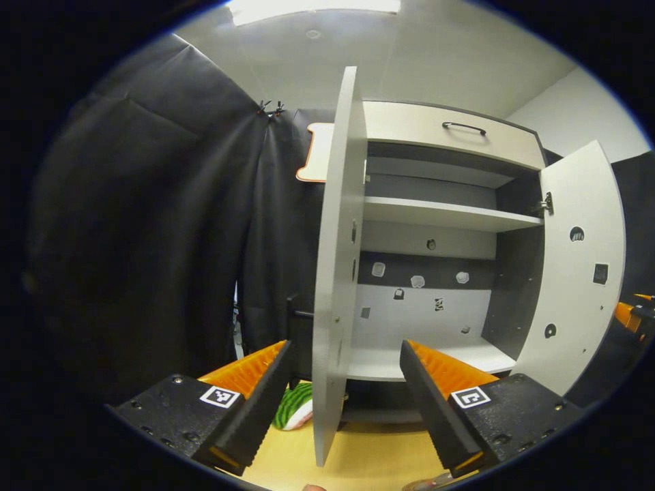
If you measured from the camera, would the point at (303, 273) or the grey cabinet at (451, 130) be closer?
Pretty sure it's the grey cabinet at (451, 130).
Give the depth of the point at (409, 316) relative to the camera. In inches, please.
25 inches.
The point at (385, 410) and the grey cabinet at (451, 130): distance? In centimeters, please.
I get 83 centimeters.
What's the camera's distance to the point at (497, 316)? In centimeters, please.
Roughly 50 centimeters.
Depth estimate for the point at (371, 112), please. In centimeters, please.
Maybe 42 centimeters.
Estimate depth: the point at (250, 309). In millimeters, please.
The point at (250, 309) sits about 675 millimeters away.
